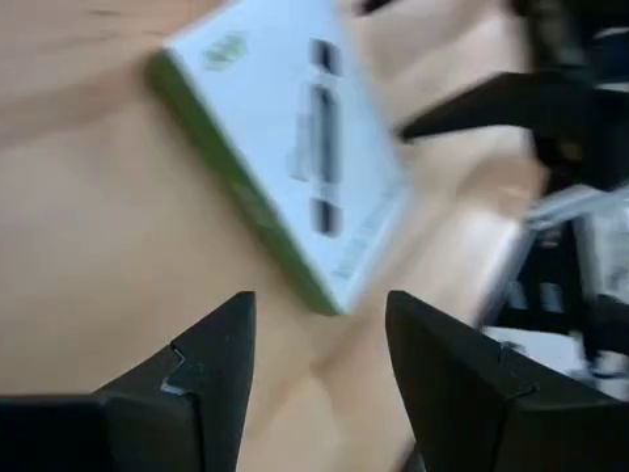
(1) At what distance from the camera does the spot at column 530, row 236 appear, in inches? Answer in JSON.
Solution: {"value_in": 18.1}
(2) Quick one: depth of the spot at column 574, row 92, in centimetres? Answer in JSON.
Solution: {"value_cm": 17.8}
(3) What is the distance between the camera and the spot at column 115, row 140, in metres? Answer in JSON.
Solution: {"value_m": 0.124}
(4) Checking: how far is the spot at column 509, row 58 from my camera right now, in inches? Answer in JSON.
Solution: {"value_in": 16.9}
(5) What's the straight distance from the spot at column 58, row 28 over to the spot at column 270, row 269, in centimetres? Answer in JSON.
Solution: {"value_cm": 10.6}
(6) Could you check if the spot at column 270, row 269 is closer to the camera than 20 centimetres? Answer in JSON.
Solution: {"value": true}
